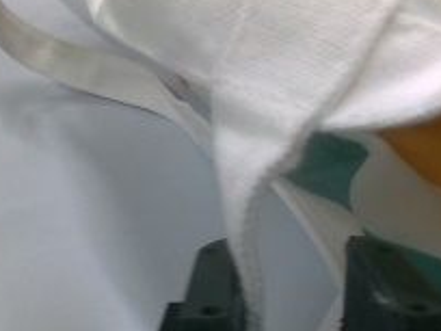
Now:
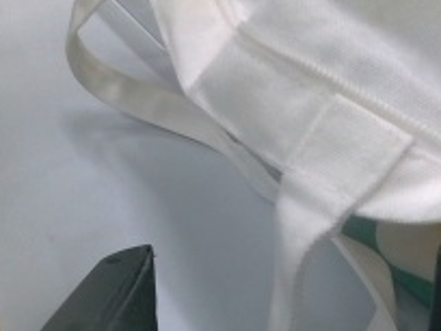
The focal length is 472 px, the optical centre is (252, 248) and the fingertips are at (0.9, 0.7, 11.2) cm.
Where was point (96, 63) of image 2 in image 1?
[19, 24]
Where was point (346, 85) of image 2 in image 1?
out of view
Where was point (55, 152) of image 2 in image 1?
out of view
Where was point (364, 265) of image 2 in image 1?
[321, 229]
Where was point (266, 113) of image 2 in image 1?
[179, 7]
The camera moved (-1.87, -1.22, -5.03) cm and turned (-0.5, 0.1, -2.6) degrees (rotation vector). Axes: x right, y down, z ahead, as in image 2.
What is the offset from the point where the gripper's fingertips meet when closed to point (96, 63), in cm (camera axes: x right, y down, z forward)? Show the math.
Match in image 1: (19, 24)
Lens distortion: small
With the camera's turn undone = (19, 24) rotated by (0.5, -0.1, 2.6) degrees = (28, 8)
Disparity in x = 28 - 96 = -68 px
Pixels from centre = 28 - 252 = -224 px
Depth = (focal length * move right - pixels from centre * move ahead) / disparity = (472 * (-1.87) - (-224) * (-5.03)) / (-68) = (-882.64 - 1126.72) / (-68) = -2009.36 / (-68) = 29.5 cm
Right of the camera: about -9.9 cm
Down from the camera: about -11.7 cm
Offset = (right, down, depth) - fingertips = (-9.9, -11.7, 29.5) - (0.9, 0.7, 11.2) = (-10.8, -12.4, 18.3) cm
Between the fingers? no
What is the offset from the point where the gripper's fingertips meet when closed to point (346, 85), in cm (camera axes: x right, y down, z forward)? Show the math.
Match in image 1: out of view, so can't triangulate
Depth by eye: about 10.7 cm
Right of the camera = (x - centre x) * depth / focal length = (346 - 252) * 10.7 / 472 = 2.1 cm
Down from the camera = (y - centre y) * depth / focal length = (85 - 248) * 10.7 / 472 = -3.7 cm
Offset = (right, down, depth) - fingertips = (2.1, -3.7, 10.7) - (0.9, 0.7, 11.2) = (1.2, -4.4, -0.5) cm
Between the fingers? no
